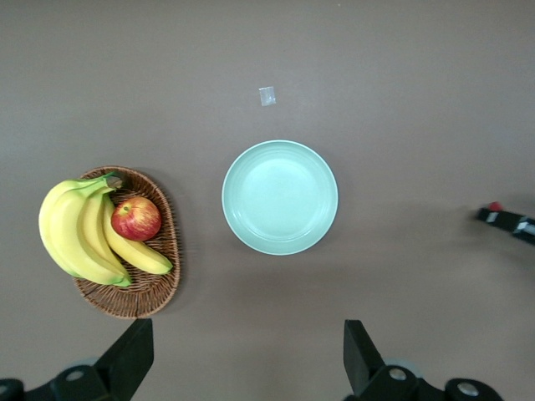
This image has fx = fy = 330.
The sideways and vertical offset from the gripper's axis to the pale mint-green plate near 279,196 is three centimetres right and four centimetres up.
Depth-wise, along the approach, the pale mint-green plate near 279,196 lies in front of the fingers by forty-one centimetres.
